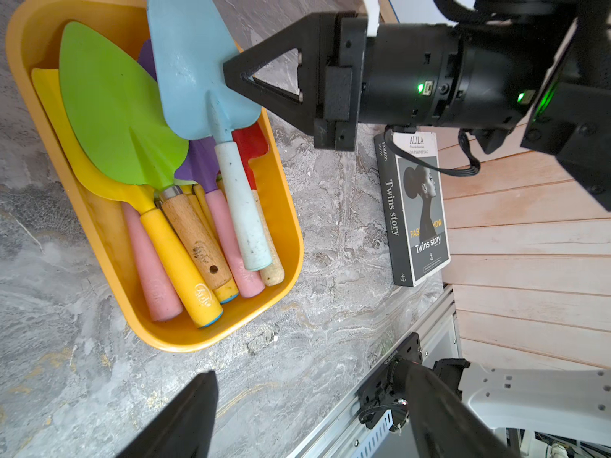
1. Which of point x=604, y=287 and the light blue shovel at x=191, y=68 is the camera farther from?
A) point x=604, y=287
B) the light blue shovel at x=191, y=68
A) point x=604, y=287
